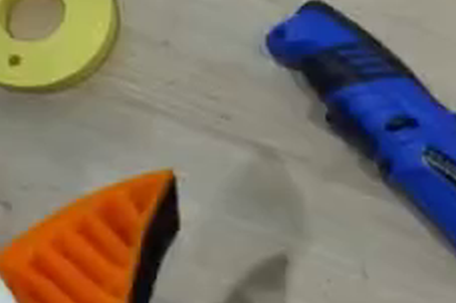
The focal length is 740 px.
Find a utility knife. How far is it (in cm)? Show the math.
Pixel: (402, 139)
Edge pixels: (384, 178), (453, 111)
Size in the image = √((453 - 384)² + (178 - 111)²) = 96 px
True size ≈ 5.3 cm
Distance from the camera = focal length · true size / size in the image = 740 · 5.3 / 96 = 40.9 cm
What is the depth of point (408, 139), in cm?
38.8
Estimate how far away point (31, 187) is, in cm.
40.8
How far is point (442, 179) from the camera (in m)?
0.383
